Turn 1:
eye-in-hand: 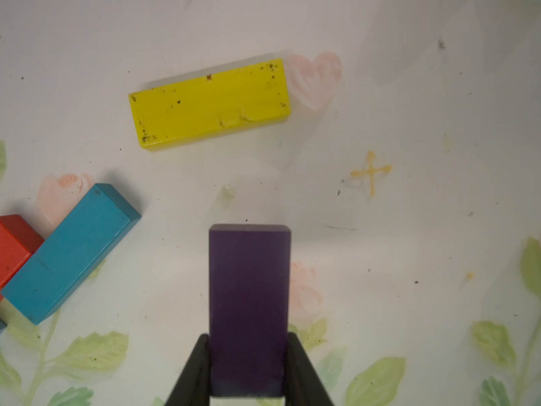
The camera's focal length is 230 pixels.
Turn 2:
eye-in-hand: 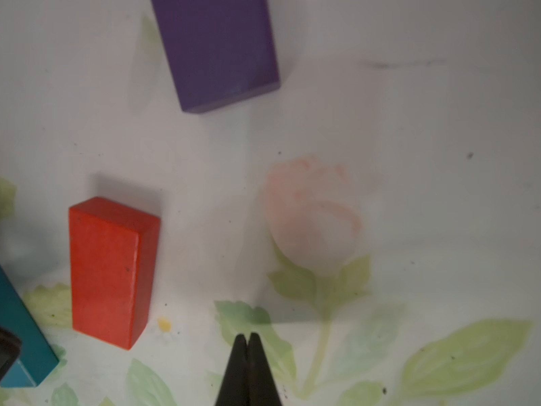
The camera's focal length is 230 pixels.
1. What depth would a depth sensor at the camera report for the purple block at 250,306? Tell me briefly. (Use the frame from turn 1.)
From where the picture was taken, the purple block at 250,306 is about 8.2 centimetres away.
